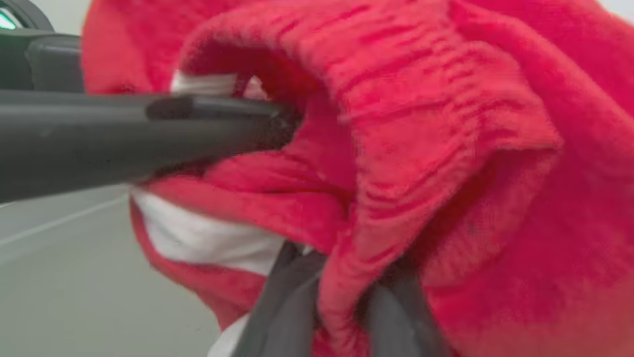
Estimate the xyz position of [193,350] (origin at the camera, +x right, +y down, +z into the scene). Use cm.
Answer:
(-19.5, 26.9, 70.3)

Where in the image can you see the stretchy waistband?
[404,61]

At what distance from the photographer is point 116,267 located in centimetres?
85.4

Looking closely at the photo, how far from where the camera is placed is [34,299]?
780mm

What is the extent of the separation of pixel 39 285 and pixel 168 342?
280 mm

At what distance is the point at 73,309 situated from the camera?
30.17 inches

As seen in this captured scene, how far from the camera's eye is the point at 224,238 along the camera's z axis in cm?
9.8

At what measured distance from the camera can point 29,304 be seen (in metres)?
0.772

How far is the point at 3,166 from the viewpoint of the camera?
0.074m

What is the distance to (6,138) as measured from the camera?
0.240 feet

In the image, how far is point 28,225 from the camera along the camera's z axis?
832mm

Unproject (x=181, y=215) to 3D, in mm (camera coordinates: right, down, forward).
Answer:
(-29, 8, 96)
